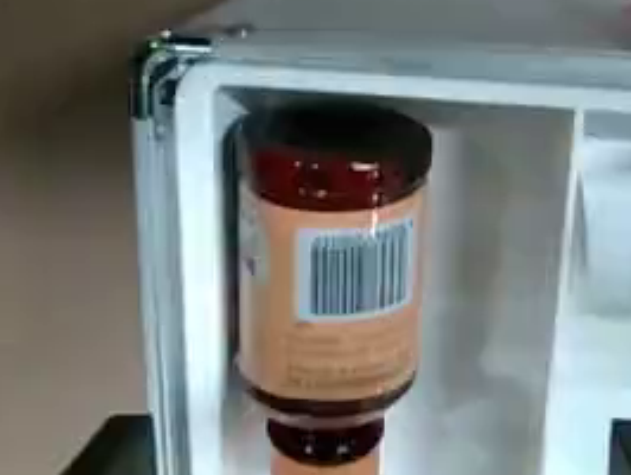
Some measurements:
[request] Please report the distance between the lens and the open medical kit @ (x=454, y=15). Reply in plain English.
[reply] That's 8.7 inches.
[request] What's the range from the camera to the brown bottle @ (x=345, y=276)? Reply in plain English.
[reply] 8.0 inches from the camera.
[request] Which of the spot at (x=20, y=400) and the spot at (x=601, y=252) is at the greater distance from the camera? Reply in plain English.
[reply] Farther: the spot at (x=20, y=400)
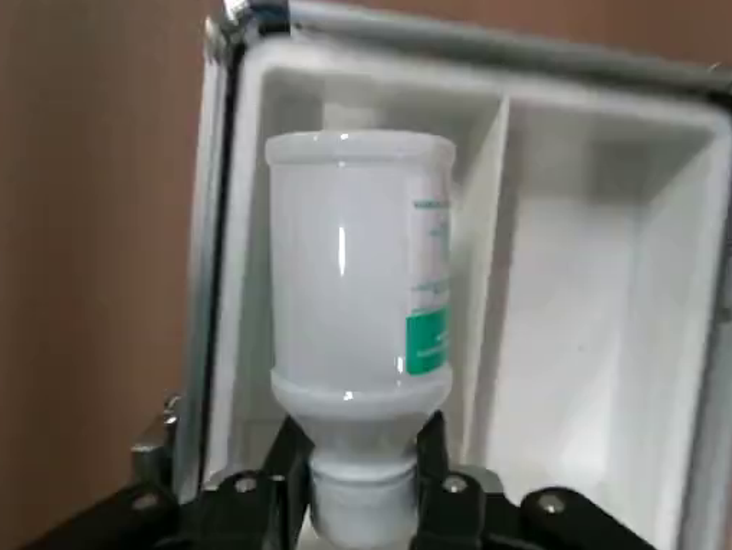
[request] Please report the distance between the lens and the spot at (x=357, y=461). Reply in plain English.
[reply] That's 5.3 inches.
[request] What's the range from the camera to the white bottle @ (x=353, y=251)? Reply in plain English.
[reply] 4.8 inches from the camera.
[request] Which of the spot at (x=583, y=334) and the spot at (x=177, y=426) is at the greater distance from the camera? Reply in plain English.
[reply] Farther: the spot at (x=583, y=334)
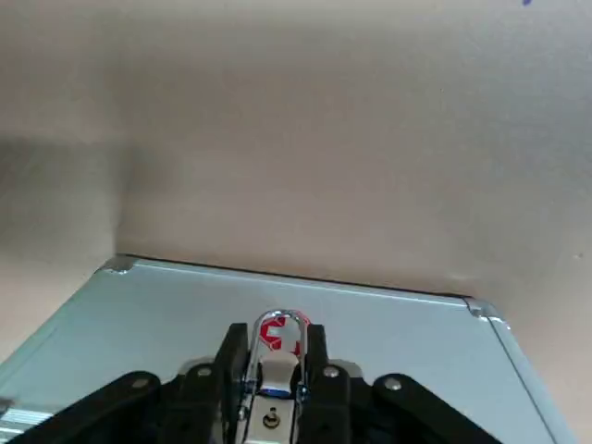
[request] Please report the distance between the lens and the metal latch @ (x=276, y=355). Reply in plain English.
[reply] That's 6.1 inches.
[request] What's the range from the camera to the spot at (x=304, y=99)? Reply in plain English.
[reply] 7.1 inches from the camera.
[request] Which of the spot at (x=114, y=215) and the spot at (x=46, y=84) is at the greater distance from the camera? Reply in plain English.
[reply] Farther: the spot at (x=114, y=215)
